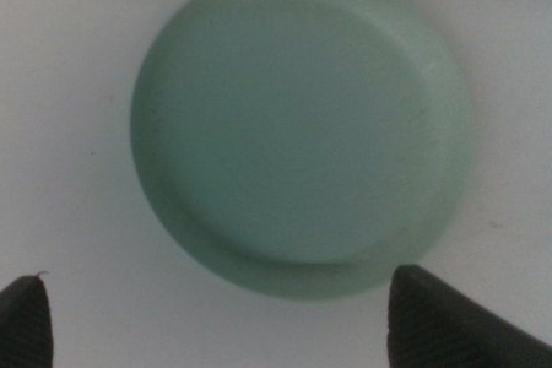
What's the distance to the green bowl from the camera position? (in cm) Answer in a sentence. -> The camera sees the green bowl at a depth of 32.7cm.
need width of the green bowl
(in cm) Answer in a sentence. -> The width of the green bowl is 19.8cm.
